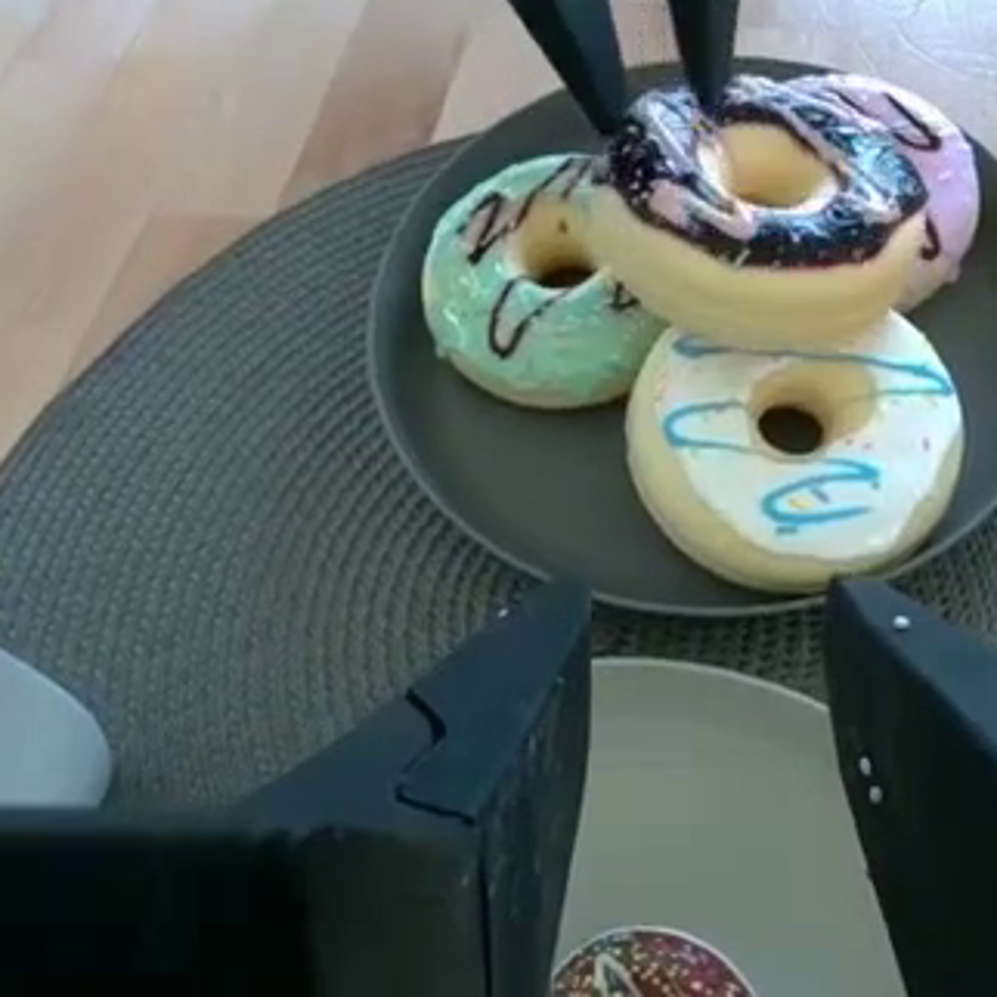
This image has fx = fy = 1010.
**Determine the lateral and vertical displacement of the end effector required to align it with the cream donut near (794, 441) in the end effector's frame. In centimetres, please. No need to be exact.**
right: 4 centimetres, down: 3 centimetres

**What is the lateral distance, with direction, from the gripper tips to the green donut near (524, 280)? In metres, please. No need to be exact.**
left: 0.03 metres

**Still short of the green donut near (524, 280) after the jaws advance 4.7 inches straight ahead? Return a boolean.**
true

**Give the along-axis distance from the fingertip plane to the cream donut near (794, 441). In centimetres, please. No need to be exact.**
15 centimetres

